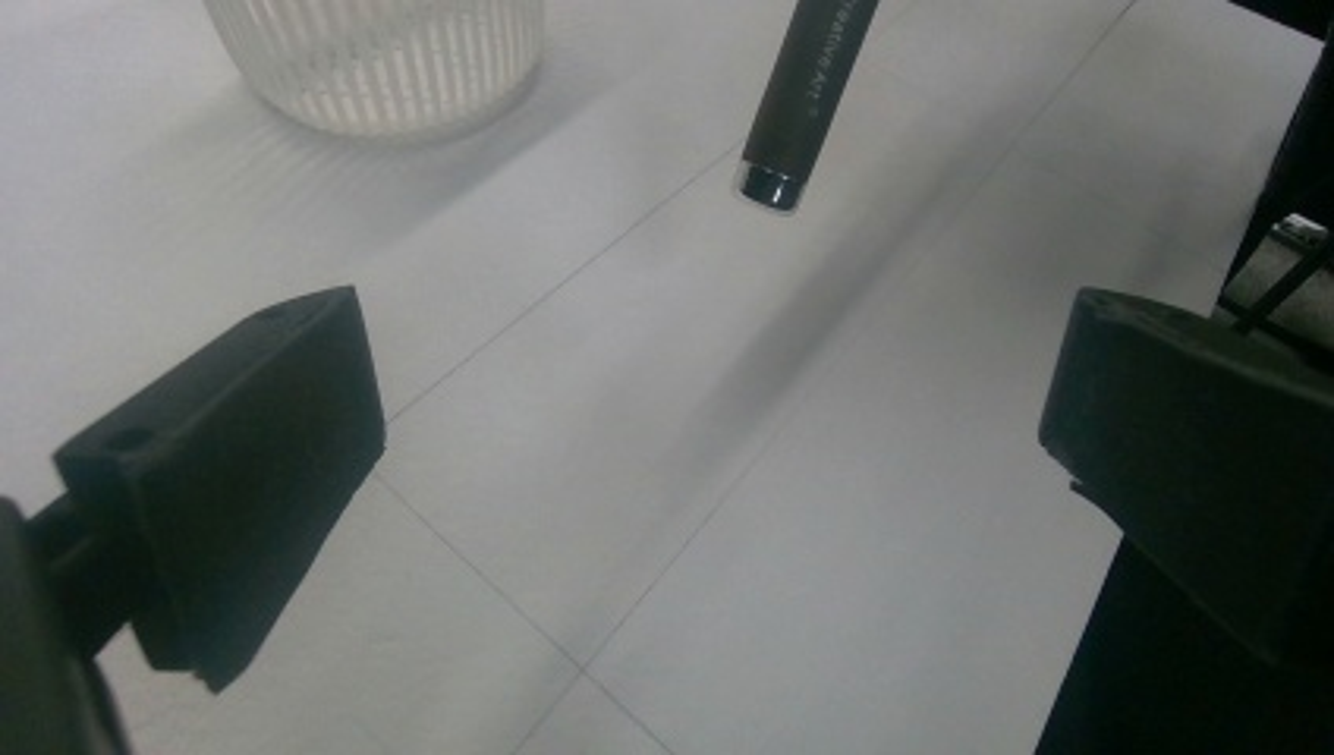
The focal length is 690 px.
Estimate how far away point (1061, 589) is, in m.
0.212
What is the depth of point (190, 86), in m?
0.270
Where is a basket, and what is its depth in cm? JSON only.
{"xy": [379, 61], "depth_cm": 23.6}
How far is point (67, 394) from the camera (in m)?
0.199
